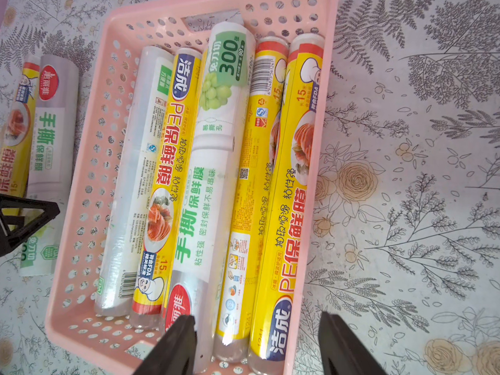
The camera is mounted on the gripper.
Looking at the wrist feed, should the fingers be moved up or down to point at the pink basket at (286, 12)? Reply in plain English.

Direction: up.

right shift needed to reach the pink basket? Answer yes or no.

yes

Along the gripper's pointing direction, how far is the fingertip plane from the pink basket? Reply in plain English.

211 mm along the approach axis.

